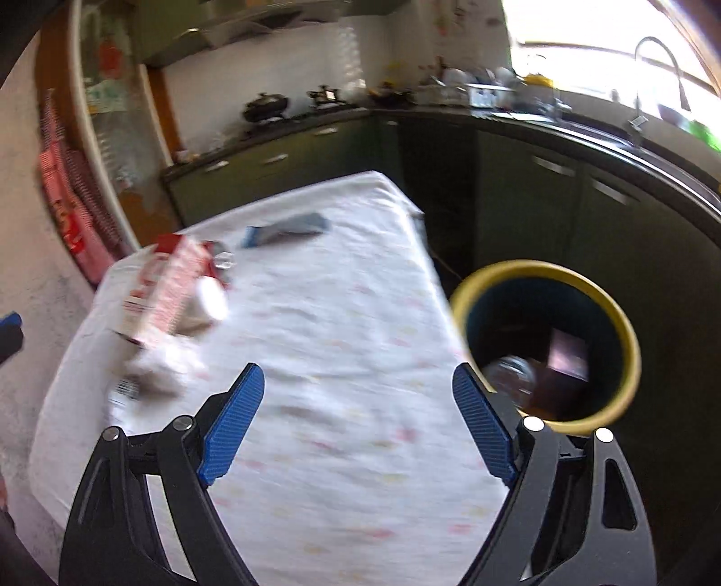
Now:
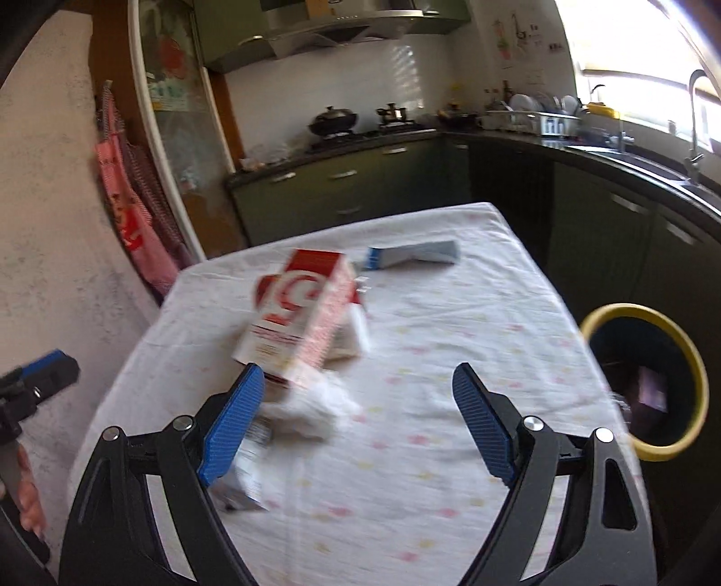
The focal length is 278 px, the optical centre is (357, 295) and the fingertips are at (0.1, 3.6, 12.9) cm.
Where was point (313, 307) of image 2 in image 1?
[160, 281]
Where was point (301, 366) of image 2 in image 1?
[152, 330]
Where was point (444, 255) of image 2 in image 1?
[311, 226]
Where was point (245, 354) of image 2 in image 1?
[118, 325]
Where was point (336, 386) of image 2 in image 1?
[188, 349]
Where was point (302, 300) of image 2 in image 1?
[154, 276]
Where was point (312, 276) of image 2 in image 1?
[165, 256]
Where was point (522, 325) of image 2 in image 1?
[369, 285]
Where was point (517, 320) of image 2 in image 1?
[365, 281]
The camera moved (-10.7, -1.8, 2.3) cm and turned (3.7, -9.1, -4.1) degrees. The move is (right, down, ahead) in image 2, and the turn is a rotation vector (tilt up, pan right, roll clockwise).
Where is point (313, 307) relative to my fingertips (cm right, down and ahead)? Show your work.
Match in image 1: (160, 281)
Lens distortion: too large to triangulate
Estimated depth ≈ 20.0 cm
Right of the camera = (x − centre x) × depth ÷ focal length = (313 − 357) × 20.0 ÷ 278 = -3.2 cm
Down from the camera = (y − centre y) × depth ÷ focal length = (307 − 295) × 20.0 ÷ 278 = 0.9 cm
From the fingertips = (right, down, depth) − fingertips = (-3.2, 0.9, 20.0) − (0.1, 3.6, 12.9) = (-3.3, -2.7, 7.1) cm
Between the fingers? no
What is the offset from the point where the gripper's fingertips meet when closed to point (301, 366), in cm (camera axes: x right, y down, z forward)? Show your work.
Match in image 1: (152, 330)
Lens distortion: too large to triangulate
Estimated depth ≈ 18.3 cm
Right of the camera ≈ -3.9 cm
Down from the camera ≈ 4.9 cm
From the fingertips = (right, down, depth) − fingertips = (-3.9, 4.9, 18.3) − (0.1, 3.6, 12.9) = (-4.0, 1.3, 5.4) cm
Between the fingers? no
